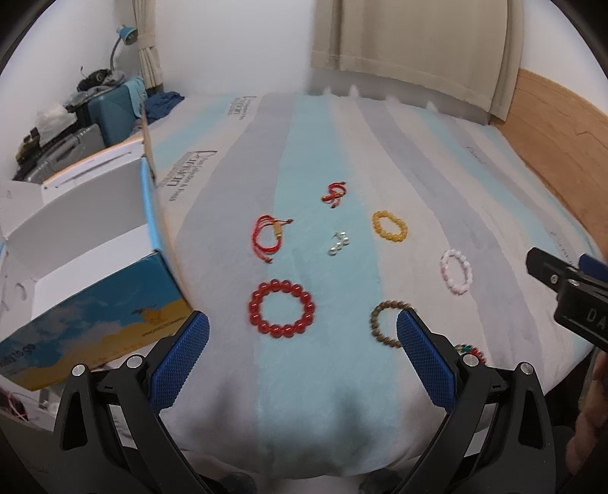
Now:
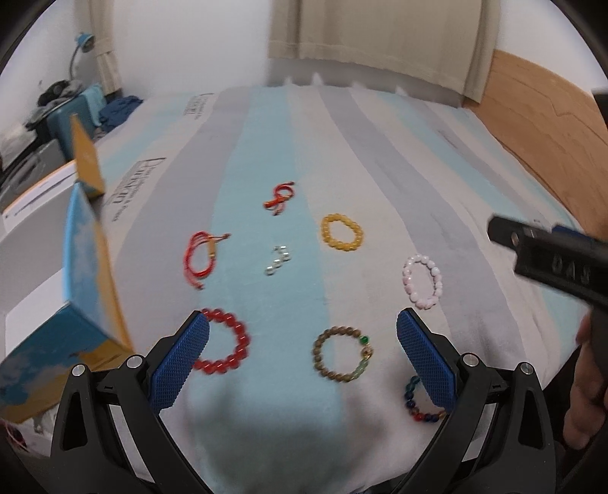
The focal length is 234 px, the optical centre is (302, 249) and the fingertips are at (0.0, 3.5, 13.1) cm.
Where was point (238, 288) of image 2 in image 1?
[304, 264]
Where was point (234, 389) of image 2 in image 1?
[299, 351]
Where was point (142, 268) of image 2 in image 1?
[208, 242]
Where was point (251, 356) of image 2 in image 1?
[316, 322]
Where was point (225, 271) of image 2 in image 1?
[291, 250]
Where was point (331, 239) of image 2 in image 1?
[382, 231]
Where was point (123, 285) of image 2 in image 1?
[188, 255]
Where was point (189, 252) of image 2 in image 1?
[256, 232]
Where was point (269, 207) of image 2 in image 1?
[326, 200]
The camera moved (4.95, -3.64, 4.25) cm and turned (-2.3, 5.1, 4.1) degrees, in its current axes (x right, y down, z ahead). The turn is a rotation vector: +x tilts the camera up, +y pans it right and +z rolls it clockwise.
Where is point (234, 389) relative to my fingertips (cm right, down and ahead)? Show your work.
Match in image 1: (299, 351)
Lens distortion: too large to triangulate
Depth by eye ~ 18.6 cm
Right of the camera ~ -6.4 cm
Down from the camera ~ 13.3 cm
From the fingertips = (right, down, depth) - fingertips = (-6.4, 13.3, 18.6) - (0.0, 3.5, 13.1) = (-6.4, 9.8, 5.5) cm
Would closing now pinch that exact spot? no
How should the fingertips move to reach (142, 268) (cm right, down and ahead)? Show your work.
Match in image 1: (208, 242)
Lens distortion: too large to triangulate
Depth by eye ~ 25.9 cm
Right of the camera ~ -21.4 cm
Down from the camera ~ 2.6 cm
From the fingertips = (right, down, depth) - fingertips = (-21.4, 2.6, 25.9) - (0.0, 3.5, 13.1) = (-21.4, -0.9, 12.8) cm
Would closing now pinch that exact spot? no
